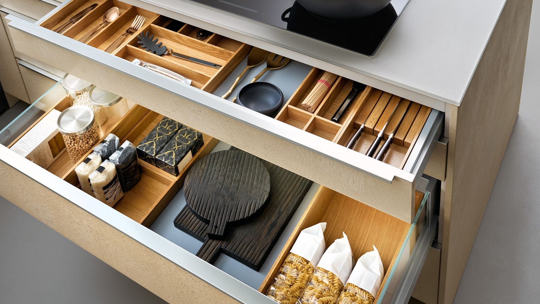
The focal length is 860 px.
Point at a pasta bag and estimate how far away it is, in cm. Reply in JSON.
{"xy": [357, 297], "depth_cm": 207.5}
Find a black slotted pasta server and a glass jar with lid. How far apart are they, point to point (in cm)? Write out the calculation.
Black slotted pasta server: pixel (165, 49), depth ≈ 226.7 cm
Glass jar with lid: pixel (78, 131), depth ≈ 238.9 cm
Offset across the image ≈ 32.3 cm
Depth offset = 238.9 - 226.7 = 12.2 cm
Distance = √(offset across the image² + depth offset²) = √(32.3² + 12.2²) = 34.5 cm
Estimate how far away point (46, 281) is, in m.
2.810
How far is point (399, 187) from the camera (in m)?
1.827
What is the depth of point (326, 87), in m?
2.100
